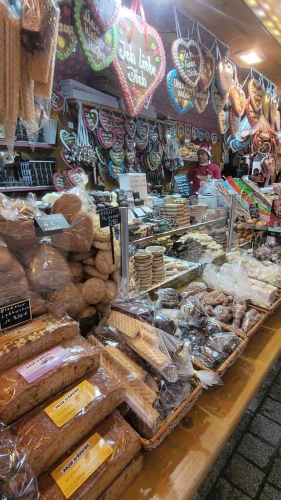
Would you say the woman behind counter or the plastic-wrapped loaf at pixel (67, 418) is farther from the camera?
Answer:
The woman behind counter
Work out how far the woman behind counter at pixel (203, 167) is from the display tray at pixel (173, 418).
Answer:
351.0 cm
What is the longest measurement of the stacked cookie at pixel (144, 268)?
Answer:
16.1 cm
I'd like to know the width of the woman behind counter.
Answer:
35.7 cm
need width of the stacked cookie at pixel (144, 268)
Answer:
6.6 cm
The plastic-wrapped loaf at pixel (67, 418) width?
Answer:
10.3 cm
